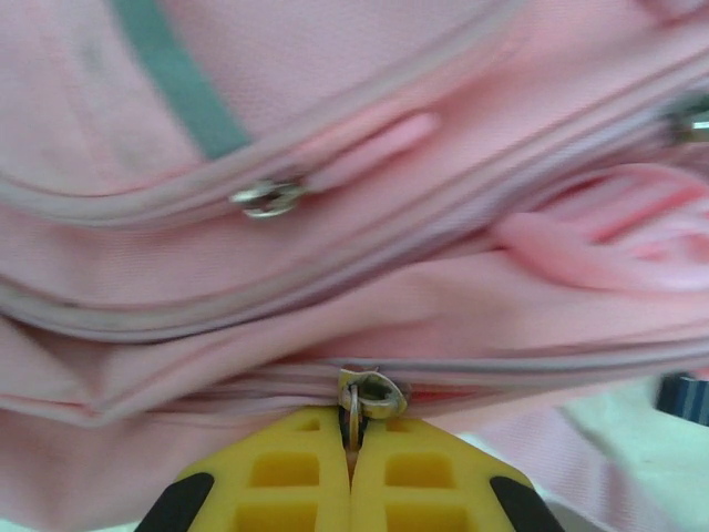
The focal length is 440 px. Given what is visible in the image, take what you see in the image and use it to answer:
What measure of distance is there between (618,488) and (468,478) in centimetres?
11.6

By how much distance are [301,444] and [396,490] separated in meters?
0.019

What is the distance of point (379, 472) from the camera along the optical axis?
66mm

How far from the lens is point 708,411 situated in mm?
144

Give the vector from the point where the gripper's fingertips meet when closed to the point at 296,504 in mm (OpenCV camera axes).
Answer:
(-8, -2, -35)

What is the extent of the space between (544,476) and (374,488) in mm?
100

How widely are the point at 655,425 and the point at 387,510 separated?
0.138m

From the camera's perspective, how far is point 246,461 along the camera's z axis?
0.068 metres

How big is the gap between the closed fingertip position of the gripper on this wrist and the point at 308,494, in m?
0.035

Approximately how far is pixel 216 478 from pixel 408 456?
0.100 feet

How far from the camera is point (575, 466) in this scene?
140 millimetres

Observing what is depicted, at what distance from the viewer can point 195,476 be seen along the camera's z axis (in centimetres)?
6.3

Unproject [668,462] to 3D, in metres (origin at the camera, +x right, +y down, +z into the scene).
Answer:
(0.110, 0.066, 0.148)

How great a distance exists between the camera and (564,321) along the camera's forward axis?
0.085m

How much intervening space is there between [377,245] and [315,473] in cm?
4.5

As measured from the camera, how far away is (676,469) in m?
0.148

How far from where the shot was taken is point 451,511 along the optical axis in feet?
0.194

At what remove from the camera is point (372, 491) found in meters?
0.060

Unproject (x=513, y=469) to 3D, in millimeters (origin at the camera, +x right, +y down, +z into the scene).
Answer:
(25, 31, 66)

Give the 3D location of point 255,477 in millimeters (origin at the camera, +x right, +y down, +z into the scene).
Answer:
(-14, 33, 68)
